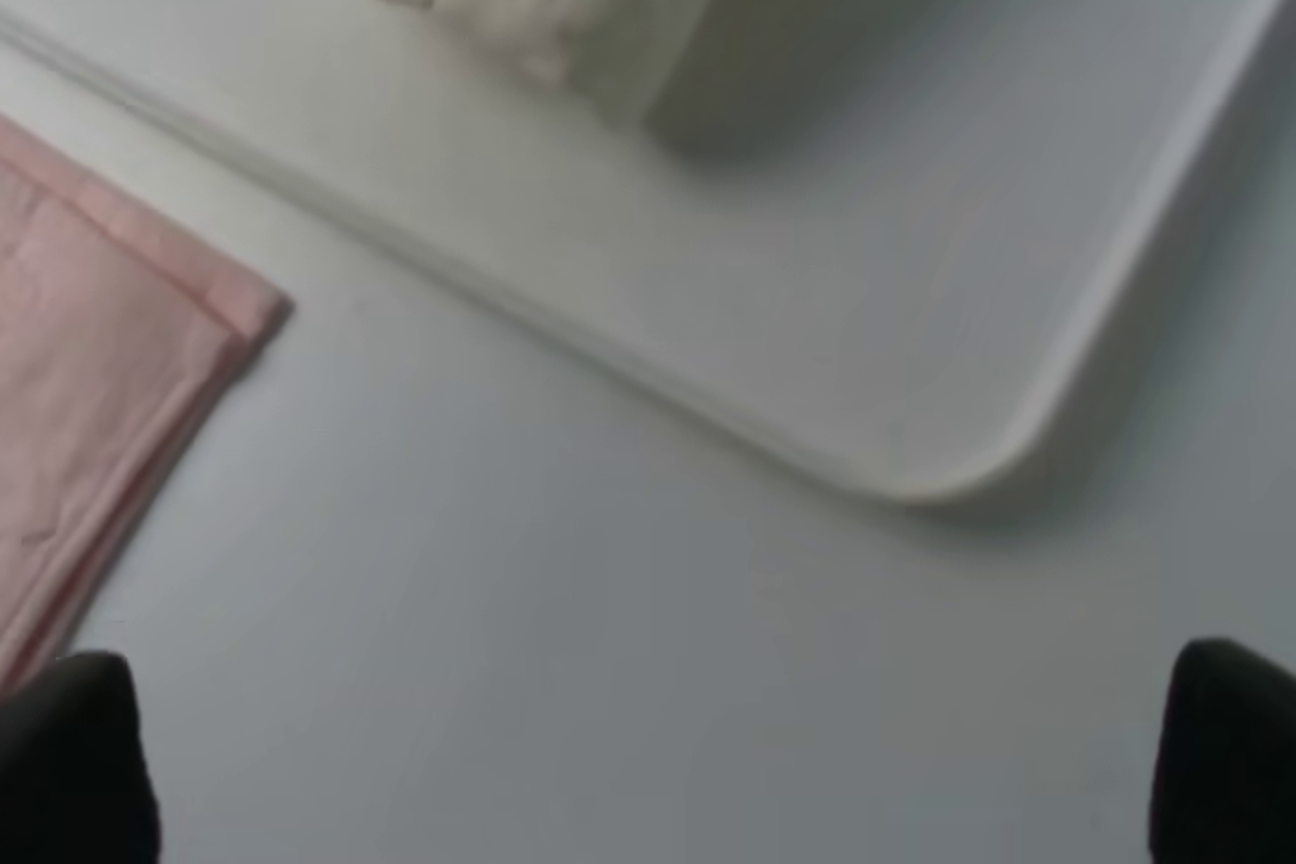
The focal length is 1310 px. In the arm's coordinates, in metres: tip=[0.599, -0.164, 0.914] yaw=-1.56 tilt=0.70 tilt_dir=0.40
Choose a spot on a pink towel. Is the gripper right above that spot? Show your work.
Pink towel: at (83, 330)
Spot straight below the gripper: (845, 679)
Error right in the picture ≈ -0.192 m
Error up in the picture ≈ 0.090 m
Picture right, in the arm's axes = (cos(yaw), sin(yaw)) = (cos(-1.56), sin(-1.56)) = (0.011, -1.000)
Picture up, in the arm's axes = (-sin(yaw), cos(yaw)) = (1.000, 0.011)
Move = error right · picture right + error up · picture up = -0.192 · (0.011, -1.000) + 0.090 · (1.000, 0.011) = (0.088, 0.193) m
New position = tip + move = (0.599, -0.164) + (0.088, 0.193) = (0.687, 0.029) m
Distance to move = √(0.088² + 0.193²) = 0.212 m
Lined up (within 0.02 m)? 0.212 ≥ 0.02, so no
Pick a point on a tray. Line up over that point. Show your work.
Tray: at (874, 229)
Spot straight below the gripper: (845, 679)
Error right in the picture ≈ 0.012 m
Error up in the picture ≈ 0.102 m
Picture right, in the arm's axes = (cos(yaw), sin(yaw)) = (cos(-1.56), sin(-1.56)) = (0.011, -1.000)
Picture up, in the arm's axes = (-sin(yaw), cos(yaw)) = (1.000, 0.011)
Move = error right · picture right + error up · picture up = 0.012 · (0.011, -1.000) + 0.102 · (1.000, 0.011) = (0.102, -0.011) m
New position = tip + move = (0.599, -0.164) + (0.102, -0.011) = (0.701, -0.175) m
Distance to move = √(0.102² + (-0.011)²) = 0.103 m
Lined up already (within 0.02 m)? 0.103 ≥ 0.02, so no
